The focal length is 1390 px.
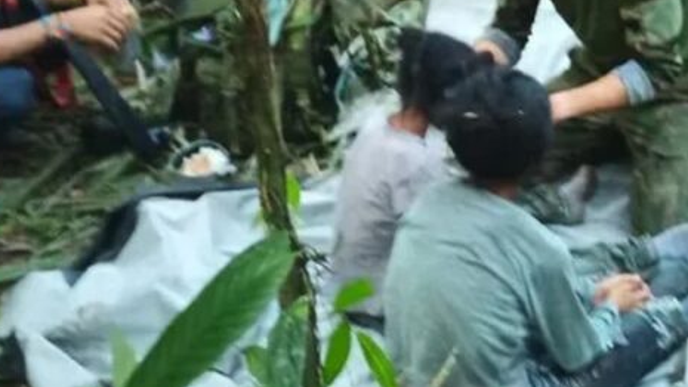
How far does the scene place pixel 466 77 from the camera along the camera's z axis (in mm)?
3234

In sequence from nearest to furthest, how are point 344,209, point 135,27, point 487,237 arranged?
1. point 487,237
2. point 344,209
3. point 135,27

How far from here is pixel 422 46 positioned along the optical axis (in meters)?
3.43

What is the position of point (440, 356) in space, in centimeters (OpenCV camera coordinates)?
(21, 35, 297)

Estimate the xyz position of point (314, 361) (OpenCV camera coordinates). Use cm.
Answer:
(-4, 25, 212)

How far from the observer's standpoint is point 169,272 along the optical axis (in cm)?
376

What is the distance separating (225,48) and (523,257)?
1.81m

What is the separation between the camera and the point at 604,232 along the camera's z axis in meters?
4.00

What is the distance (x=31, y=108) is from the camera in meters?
4.42

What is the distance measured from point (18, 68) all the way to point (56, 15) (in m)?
0.20

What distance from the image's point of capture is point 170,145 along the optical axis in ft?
14.8

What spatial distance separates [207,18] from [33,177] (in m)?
0.82

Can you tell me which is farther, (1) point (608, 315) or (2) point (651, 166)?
(2) point (651, 166)

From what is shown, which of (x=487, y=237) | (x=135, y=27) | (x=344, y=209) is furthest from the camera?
(x=135, y=27)

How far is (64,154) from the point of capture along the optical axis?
4515 mm

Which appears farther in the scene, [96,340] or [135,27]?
[135,27]

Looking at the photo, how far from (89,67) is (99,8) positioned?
0.61 feet

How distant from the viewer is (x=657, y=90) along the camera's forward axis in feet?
12.8

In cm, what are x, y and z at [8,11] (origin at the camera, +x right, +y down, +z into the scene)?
(-103, -56, 438)

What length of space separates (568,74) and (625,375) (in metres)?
1.35

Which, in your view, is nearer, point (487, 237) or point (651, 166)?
point (487, 237)

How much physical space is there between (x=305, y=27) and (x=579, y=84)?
0.91m

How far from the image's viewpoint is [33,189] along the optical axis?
14.2ft
